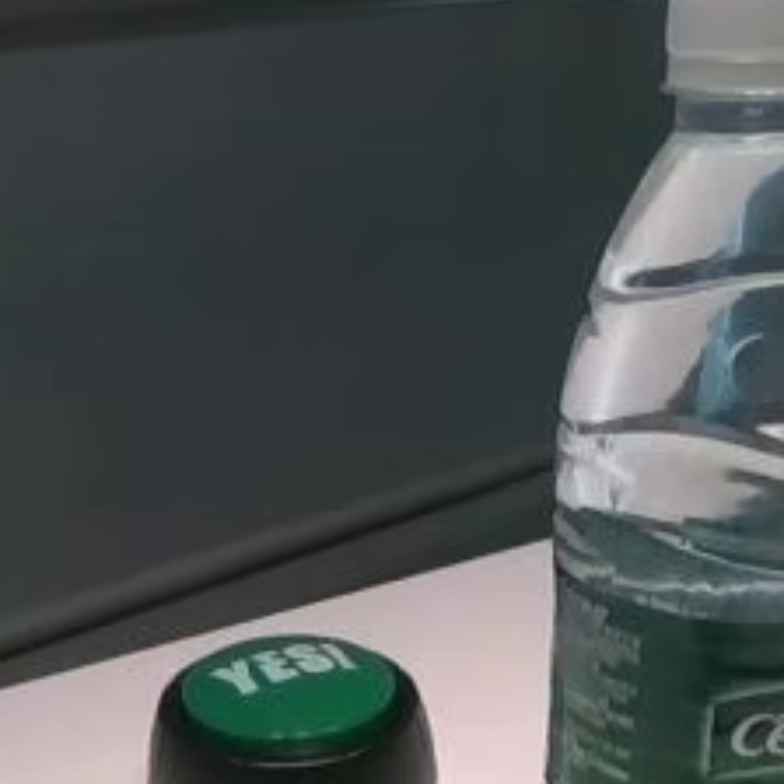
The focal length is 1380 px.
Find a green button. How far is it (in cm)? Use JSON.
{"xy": [281, 698], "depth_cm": 39.3}
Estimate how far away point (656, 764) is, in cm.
25.9
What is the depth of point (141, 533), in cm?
91.8
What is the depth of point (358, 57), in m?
0.94
